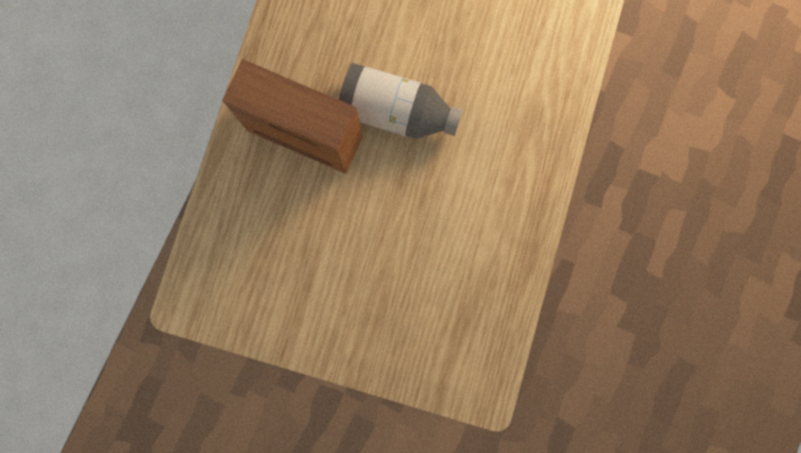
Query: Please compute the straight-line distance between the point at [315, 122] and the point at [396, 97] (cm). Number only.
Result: 10.4
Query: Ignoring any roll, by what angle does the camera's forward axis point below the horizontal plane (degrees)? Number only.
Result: 83
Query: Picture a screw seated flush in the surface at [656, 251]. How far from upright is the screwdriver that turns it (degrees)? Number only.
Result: 0
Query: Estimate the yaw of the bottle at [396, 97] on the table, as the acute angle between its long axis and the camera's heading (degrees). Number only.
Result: 74
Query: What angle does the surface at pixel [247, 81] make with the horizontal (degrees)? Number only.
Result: 0
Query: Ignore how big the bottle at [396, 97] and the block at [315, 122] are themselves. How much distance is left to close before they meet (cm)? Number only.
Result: 0.6
